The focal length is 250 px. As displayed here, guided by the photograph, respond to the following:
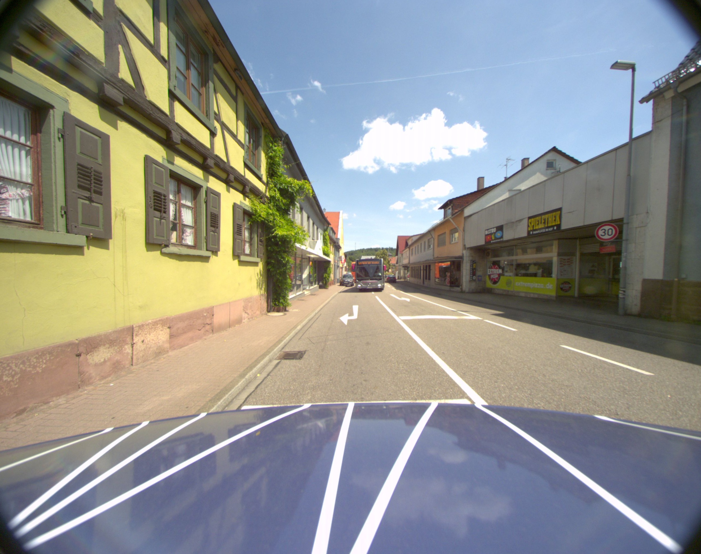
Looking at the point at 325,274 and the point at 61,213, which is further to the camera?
the point at 325,274

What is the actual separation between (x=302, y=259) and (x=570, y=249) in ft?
52.3

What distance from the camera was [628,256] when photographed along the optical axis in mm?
8105

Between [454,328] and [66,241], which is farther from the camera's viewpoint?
[454,328]

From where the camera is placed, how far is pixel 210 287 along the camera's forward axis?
225 inches

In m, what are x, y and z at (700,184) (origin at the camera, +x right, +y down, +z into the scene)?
(9.24, -2.53, 6.53)

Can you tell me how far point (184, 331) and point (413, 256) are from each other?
41333mm

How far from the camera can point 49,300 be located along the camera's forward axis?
2.73 metres

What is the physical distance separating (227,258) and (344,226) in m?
45.7

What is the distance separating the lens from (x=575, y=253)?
12.6 metres

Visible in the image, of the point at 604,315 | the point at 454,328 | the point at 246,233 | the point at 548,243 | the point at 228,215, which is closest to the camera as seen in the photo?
the point at 228,215

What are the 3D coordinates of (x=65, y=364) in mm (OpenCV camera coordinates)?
(-3309, 972, 2841)

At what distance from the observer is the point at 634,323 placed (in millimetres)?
7519

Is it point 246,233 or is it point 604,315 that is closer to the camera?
point 246,233

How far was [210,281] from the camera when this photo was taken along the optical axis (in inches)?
224

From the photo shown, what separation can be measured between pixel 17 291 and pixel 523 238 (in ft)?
54.9

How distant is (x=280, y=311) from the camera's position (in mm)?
9247

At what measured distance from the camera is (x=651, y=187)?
24.8ft

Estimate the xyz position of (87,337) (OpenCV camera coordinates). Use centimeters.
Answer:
(-336, 74, 313)

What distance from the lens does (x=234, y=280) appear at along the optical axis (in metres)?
6.73

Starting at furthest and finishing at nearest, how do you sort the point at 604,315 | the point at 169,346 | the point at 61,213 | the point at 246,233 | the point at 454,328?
the point at 604,315
the point at 246,233
the point at 454,328
the point at 169,346
the point at 61,213

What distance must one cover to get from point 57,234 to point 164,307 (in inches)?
74.4

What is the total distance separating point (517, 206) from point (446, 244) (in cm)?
1045
